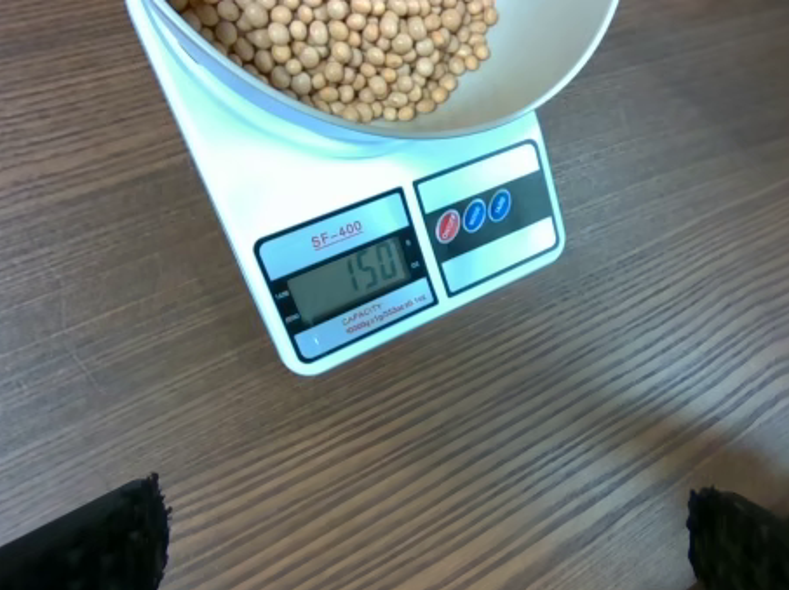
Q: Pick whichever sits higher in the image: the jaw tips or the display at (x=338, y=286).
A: The display at (x=338, y=286) is higher in the image.
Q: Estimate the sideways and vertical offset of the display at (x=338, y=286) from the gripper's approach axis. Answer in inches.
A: It's 1.7 in left and 0.9 in down in the gripper's frame.
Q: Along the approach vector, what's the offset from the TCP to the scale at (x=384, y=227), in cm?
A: 16.4 cm more.
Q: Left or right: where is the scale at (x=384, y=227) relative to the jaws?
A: Left!
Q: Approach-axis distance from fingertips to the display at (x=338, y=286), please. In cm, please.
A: About 14.9 cm.
